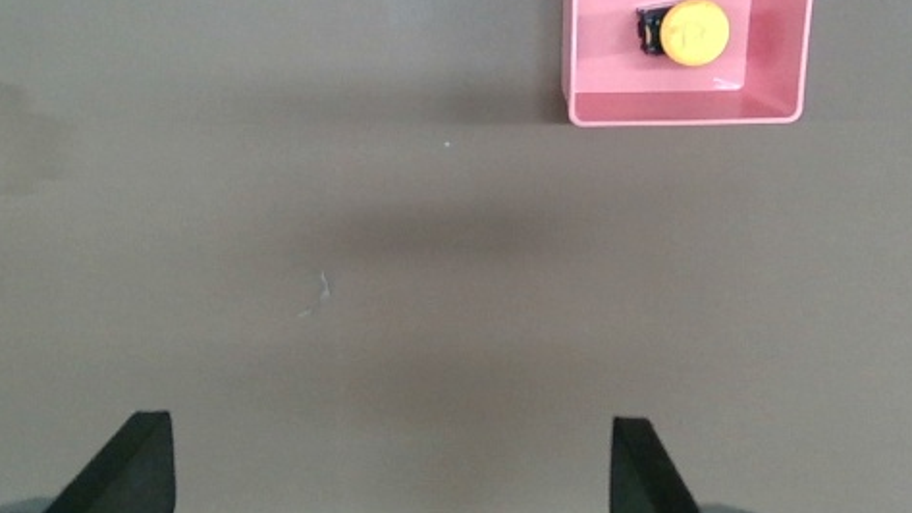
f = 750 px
- With columns numbered from the left edge, is the column shift that would bring the yellow button located at <695, 26> to the centre negative or positive?
- negative
- If a hook dragged the pink bin located at <617, 85> horizontally until it lined up with the picture's centre, would it move right or left?
- left
